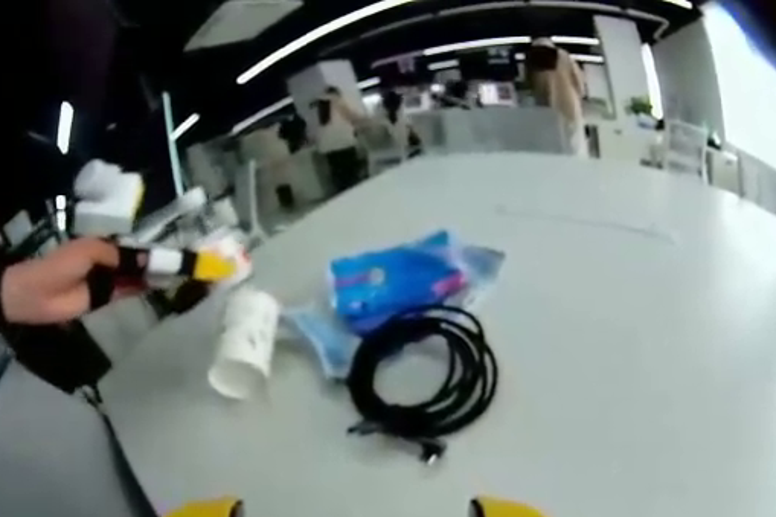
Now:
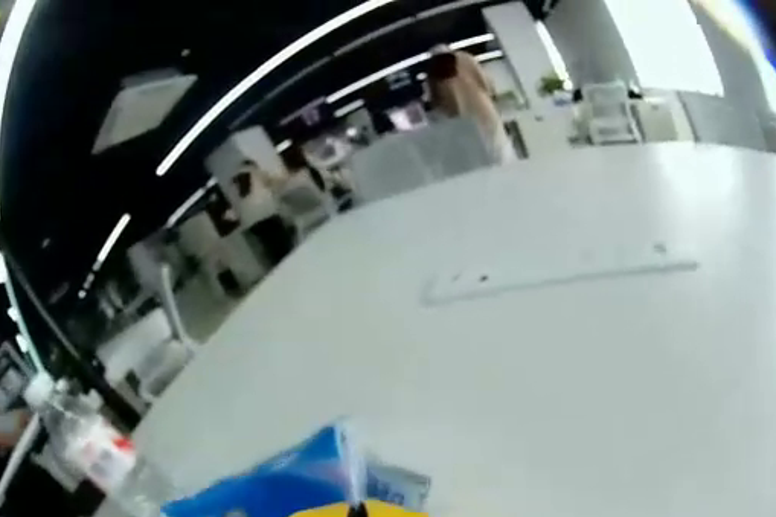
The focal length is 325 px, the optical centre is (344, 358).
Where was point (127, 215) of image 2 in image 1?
[196, 115]
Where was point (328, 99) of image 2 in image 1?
[424, 53]
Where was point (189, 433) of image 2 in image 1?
[306, 256]
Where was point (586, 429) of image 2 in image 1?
[580, 270]
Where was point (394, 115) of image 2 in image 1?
[485, 86]
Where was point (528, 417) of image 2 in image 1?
[550, 260]
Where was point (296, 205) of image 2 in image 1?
[372, 141]
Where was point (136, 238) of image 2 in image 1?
[197, 139]
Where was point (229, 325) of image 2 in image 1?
[327, 207]
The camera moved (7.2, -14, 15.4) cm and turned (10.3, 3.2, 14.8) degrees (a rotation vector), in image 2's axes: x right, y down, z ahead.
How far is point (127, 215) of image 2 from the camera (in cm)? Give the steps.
Same point in image 1: (196, 115)
Lens distortion: too large to triangulate
Depth ≈ 320.9 cm
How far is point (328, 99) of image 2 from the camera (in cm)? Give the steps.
Same point in image 1: (424, 53)
Lens distortion: too large to triangulate
Depth ≈ 249.9 cm
